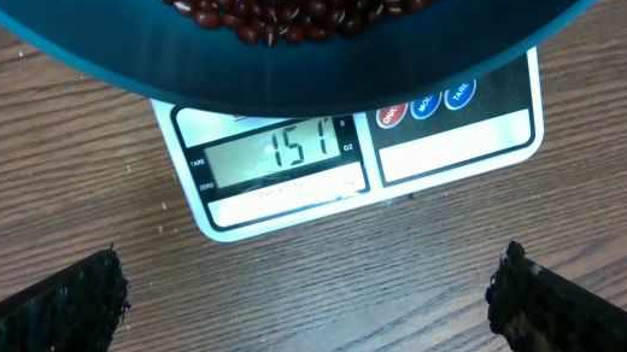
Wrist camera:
you're the gripper. is the scale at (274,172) less than 100 millimetres from your fingertips?
Yes
